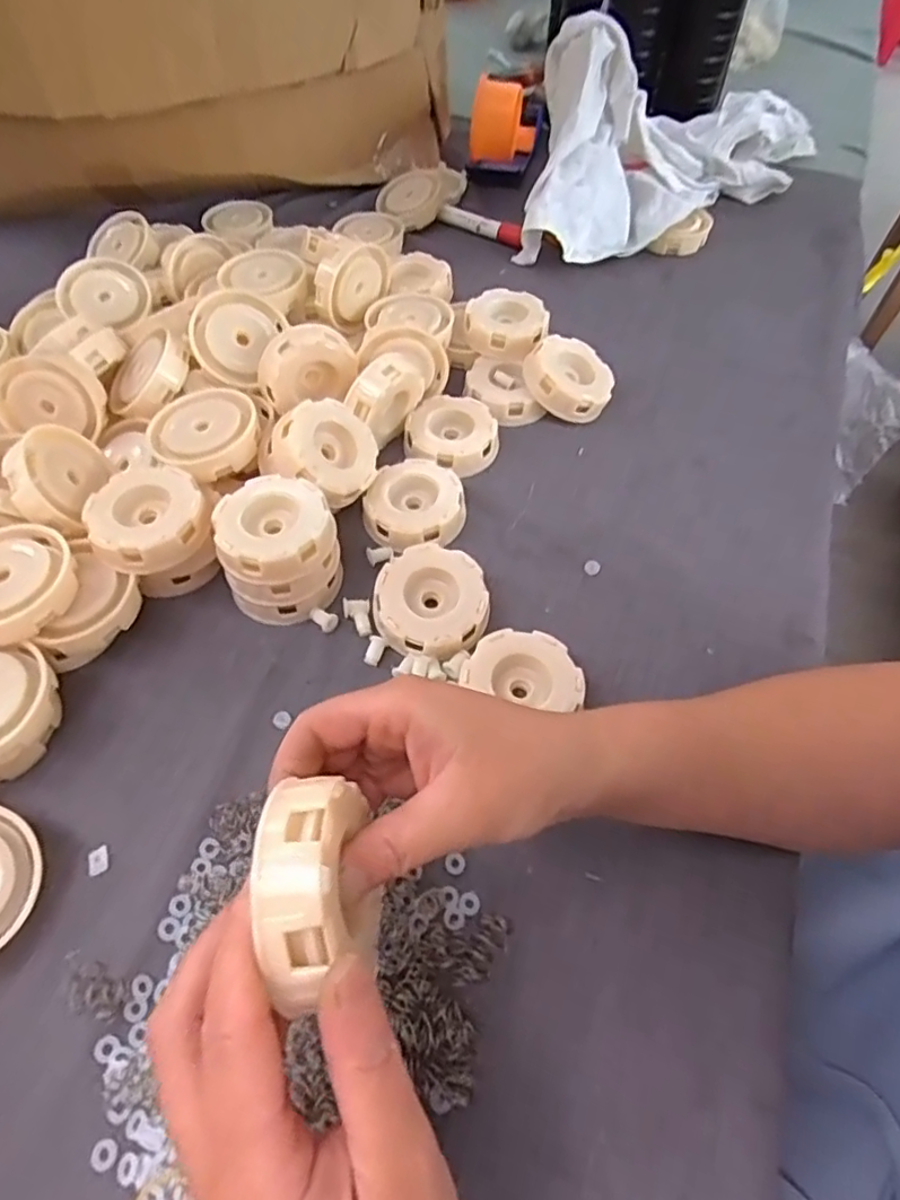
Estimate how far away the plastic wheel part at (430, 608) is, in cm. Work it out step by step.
Endpoints: (371, 601), (490, 601)
True size ≈ 6.9 cm
Apparent size = 490 − 371 = 119 px
Focal length ≈ 660 px
Depth = focal length × true size / apparent size = 660 × 6.9 / 119 = 38.3 cm
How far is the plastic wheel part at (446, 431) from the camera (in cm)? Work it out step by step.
Endpoints: (404, 436), (499, 436)
True size ≈ 6.8 cm
Apparent size = 499 − 404 = 95 px
Depth = focal length × true size / apparent size = 660 × 6.8 / 95 = 47.2 cm
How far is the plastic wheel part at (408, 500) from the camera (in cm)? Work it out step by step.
Endpoints: (362, 505), (466, 505)
True size ≈ 6.7 cm
Apparent size = 466 − 362 = 104 px
Depth = focal length × true size / apparent size = 660 × 6.7 / 104 = 42.5 cm
